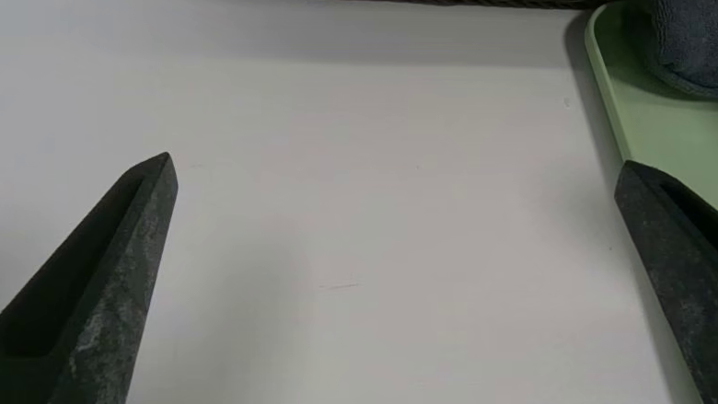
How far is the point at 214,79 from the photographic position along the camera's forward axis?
0.306 metres

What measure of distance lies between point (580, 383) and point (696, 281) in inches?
6.83

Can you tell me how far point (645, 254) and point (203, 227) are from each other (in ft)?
0.633

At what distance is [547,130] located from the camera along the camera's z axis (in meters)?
0.320

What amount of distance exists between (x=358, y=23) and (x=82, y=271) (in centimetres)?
27.8

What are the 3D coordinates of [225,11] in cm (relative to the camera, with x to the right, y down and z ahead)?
(-7.5, -10.7, 33.0)

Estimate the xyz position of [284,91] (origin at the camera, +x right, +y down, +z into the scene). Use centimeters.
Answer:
(-3.9, -5.7, 30.8)

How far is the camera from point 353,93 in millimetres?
314

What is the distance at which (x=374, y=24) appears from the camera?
0.342 metres

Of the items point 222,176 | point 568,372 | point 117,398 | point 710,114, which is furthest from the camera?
point 710,114

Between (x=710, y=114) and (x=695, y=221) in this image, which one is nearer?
(x=695, y=221)

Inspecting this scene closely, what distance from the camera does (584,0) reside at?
0.359m

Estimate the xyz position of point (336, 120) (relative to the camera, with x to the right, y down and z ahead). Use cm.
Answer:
(-1.2, -4.2, 30.4)

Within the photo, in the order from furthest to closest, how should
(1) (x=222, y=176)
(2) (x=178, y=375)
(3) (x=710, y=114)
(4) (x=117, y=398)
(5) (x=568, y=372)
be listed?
(3) (x=710, y=114) → (1) (x=222, y=176) → (5) (x=568, y=372) → (2) (x=178, y=375) → (4) (x=117, y=398)

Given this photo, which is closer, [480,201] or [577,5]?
[480,201]

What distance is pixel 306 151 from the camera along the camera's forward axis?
291 millimetres

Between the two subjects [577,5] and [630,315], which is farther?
[577,5]

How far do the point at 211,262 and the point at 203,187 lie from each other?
3.8 centimetres

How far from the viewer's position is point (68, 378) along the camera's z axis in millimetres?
72

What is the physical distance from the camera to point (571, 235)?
0.289 metres

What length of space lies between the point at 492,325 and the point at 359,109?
0.127 metres

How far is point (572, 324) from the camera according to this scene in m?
0.266

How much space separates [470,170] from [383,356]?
0.106 meters
